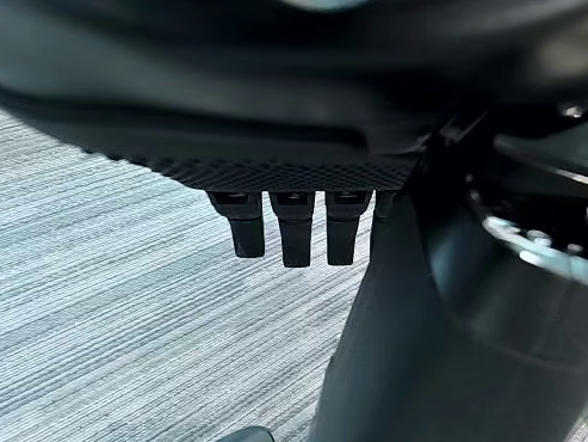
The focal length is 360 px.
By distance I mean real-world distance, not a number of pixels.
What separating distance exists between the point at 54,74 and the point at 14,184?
27.62 inches

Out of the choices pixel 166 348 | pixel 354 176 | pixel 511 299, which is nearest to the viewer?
pixel 511 299

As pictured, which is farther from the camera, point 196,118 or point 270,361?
point 270,361

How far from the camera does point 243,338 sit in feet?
1.891

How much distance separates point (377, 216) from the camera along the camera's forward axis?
0.349 ft

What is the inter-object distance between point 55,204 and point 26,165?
3.52 inches

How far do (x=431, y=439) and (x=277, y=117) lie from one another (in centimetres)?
5.9

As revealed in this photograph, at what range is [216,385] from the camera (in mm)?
542

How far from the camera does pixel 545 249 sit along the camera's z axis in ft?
0.149

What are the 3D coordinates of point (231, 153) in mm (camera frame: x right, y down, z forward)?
(-11, -12, 66)

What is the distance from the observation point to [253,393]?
546 millimetres

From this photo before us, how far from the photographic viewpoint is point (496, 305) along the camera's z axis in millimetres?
47

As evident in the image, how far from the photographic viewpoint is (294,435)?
53.0 centimetres

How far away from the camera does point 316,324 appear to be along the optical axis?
2.010ft

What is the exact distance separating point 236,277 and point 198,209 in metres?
0.139

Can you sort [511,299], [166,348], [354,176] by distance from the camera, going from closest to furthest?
[511,299], [354,176], [166,348]

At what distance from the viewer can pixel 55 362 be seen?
51.8 centimetres

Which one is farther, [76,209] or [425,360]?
[76,209]

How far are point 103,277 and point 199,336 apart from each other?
0.561 ft

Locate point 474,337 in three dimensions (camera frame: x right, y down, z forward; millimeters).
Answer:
(26, 17, 49)

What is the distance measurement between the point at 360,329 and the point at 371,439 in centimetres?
2.1

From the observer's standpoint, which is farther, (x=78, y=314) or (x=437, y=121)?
(x=78, y=314)

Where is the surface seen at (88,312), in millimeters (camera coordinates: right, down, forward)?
(-297, 133, 551)
